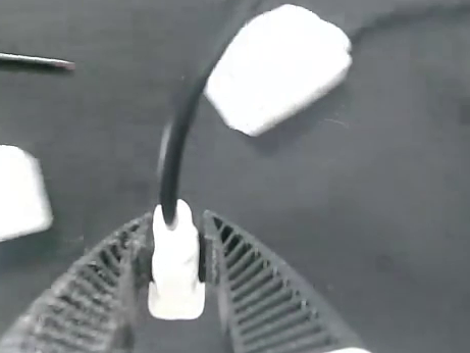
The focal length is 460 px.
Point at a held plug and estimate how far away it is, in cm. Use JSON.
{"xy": [174, 267], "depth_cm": 12.0}
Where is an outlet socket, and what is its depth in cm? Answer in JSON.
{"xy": [280, 68], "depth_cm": 17.6}
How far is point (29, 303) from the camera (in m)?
0.168
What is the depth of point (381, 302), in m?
0.171
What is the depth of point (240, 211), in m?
0.179
